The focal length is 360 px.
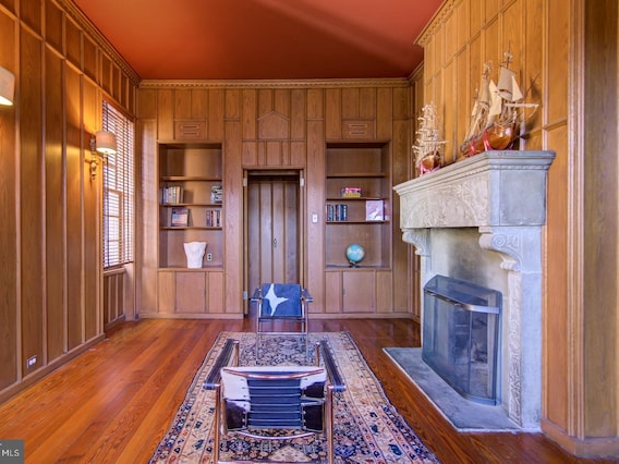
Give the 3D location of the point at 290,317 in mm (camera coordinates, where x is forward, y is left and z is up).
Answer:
(3833, 207, -912)

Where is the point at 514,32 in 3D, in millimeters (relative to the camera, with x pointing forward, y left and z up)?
(2540, -1418, 1384)

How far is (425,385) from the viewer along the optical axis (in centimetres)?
296

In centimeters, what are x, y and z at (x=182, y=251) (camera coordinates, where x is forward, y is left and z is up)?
(557, 199, -30)

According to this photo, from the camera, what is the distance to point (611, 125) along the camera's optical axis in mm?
2079

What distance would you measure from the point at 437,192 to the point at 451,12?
1.78m

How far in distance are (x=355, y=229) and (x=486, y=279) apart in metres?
2.95

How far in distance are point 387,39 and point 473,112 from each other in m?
2.02

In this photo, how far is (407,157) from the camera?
535 centimetres

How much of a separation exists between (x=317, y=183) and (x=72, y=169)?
10.1 ft

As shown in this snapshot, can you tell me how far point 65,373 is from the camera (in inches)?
124

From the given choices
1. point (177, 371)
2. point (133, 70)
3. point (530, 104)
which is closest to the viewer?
point (530, 104)

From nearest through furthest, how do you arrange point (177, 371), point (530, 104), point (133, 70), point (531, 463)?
point (531, 463)
point (530, 104)
point (177, 371)
point (133, 70)

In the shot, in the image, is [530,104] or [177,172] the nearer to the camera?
[530,104]

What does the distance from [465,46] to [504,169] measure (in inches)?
59.9

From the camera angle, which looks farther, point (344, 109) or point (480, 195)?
point (344, 109)

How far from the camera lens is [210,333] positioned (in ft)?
14.6

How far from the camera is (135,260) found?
202 inches

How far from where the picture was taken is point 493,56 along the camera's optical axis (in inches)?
110

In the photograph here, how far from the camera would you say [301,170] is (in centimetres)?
539

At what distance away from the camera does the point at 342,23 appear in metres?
3.83

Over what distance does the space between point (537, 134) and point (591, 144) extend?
1.09 feet

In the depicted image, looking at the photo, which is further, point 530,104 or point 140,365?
point 140,365
